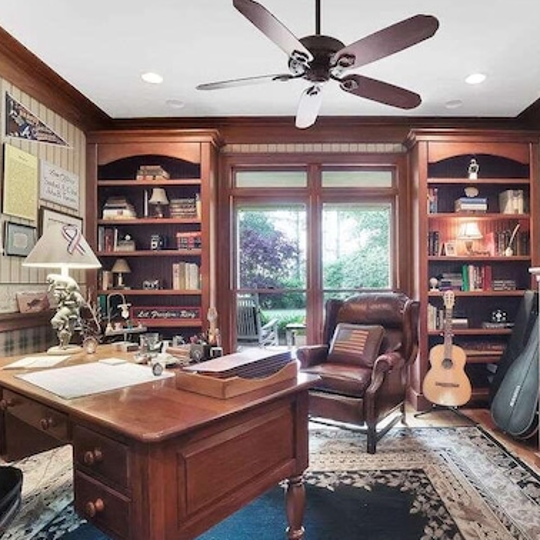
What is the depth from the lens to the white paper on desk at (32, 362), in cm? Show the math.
Edges: (3, 367), (69, 355)
Real span parallel to the image plane ≈ 29.6 cm
Span in pixels = √((69 - 3)² + (367 - 355)²) = 67 px
Focal length ≈ 390 px
Depth = focal length × real span / span in pixels = 390 × 29.6 / 67 = 172.3 cm
